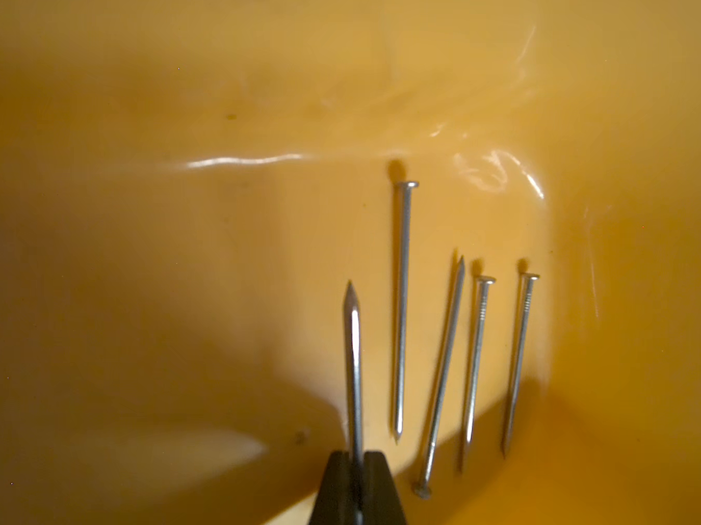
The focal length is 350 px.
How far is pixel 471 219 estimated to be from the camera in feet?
0.370

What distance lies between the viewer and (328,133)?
0.082 metres

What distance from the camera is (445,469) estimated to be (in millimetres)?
125

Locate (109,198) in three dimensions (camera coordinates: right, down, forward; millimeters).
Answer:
(-42, -10, 63)

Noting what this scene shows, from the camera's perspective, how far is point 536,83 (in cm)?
9.8

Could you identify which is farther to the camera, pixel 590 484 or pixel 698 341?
pixel 590 484

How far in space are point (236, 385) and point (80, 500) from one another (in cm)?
3.2

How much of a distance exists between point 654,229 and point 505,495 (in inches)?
4.32

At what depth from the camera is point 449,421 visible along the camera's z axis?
4.81 inches

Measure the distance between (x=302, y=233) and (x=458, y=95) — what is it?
0.176ft

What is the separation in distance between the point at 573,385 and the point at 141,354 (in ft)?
0.500

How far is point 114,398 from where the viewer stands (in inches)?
2.65

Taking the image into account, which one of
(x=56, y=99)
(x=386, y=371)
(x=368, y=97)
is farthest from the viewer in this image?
(x=386, y=371)

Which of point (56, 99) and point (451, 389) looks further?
point (451, 389)

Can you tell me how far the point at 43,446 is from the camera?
0.206 feet

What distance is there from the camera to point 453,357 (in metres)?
0.118

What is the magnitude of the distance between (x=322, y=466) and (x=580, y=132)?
0.121 metres

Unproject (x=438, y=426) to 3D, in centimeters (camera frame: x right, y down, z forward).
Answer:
(3.0, 5.2, 11.7)

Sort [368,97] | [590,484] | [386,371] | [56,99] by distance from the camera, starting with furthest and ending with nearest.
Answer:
[590,484] → [386,371] → [368,97] → [56,99]

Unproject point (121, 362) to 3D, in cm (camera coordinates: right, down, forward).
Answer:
(-4.3, 1.8, 6.7)

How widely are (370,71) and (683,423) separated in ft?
0.469

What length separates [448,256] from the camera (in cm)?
11.0
